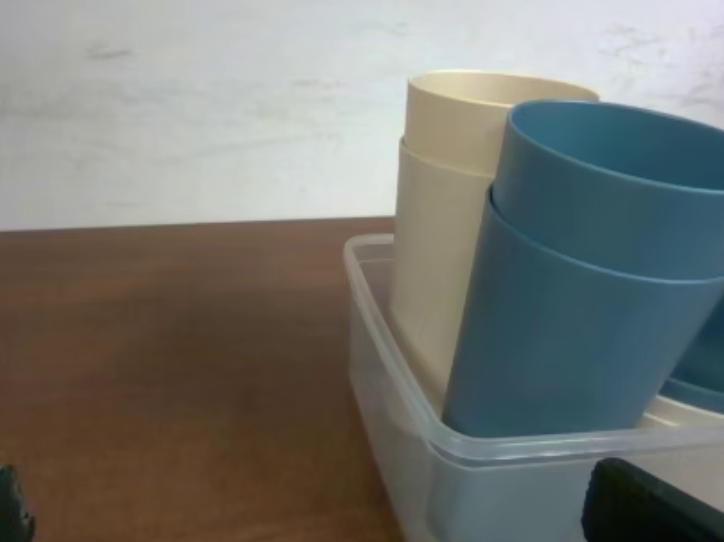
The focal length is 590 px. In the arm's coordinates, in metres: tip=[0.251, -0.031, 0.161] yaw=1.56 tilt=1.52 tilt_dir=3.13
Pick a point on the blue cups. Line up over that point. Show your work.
Blue cups: pixel (599, 286)
Spot straight below the gripper: below the image
Gap right in the image ≈ 0.092 m
Gap up in the image ≈ 0.094 m
Image right, in the arm's axes = (cos(yaw), sin(yaw)) = (cos(1.56), sin(1.56)) = (0.011, 1.000)
Image up, in the arm's axes = (-sin(yaw), cos(yaw)) = (-1.000, 0.011)
Move = gap right × image right + gap up × image up = 0.092 × (0.011, 1.000) + 0.094 × (-1.000, 0.011) = (-0.093, 0.093) m
Goal = tip + move = (0.251, -0.031) + (-0.093, 0.093) = (0.158, 0.062) m
Distance to move = √((-0.093)² + 0.093²) = 0.132 m
Already lined up (within 0.02 m)? 0.132 ≥ 0.02, so no
